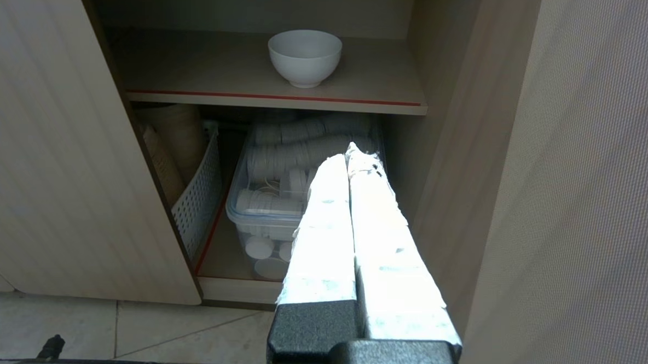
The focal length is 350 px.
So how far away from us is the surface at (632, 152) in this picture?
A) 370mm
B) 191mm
B

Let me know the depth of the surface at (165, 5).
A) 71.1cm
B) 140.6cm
A

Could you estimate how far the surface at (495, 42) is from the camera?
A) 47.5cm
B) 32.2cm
B

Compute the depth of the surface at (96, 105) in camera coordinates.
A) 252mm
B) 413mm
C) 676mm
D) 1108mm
B

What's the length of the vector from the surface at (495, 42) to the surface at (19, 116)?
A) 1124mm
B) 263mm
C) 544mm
C

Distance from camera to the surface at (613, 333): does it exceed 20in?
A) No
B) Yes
A

